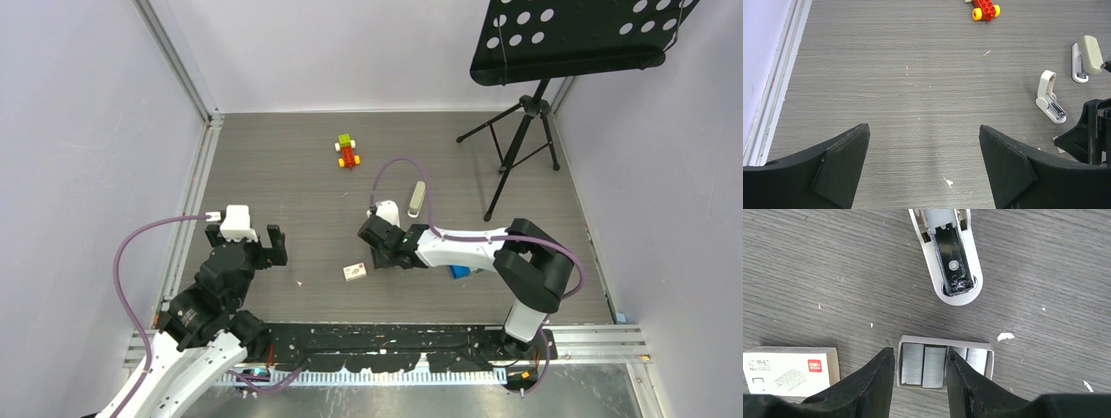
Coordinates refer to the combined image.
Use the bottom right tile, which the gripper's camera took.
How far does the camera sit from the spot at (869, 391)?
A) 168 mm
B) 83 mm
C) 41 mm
B)
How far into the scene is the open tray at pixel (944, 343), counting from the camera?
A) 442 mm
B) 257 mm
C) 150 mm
C)
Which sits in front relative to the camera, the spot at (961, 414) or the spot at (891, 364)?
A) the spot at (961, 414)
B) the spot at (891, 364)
A)
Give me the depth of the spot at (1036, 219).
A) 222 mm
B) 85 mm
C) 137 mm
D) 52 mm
C)
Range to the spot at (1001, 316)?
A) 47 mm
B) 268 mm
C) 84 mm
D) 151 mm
D)
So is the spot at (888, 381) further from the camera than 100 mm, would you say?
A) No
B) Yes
B)
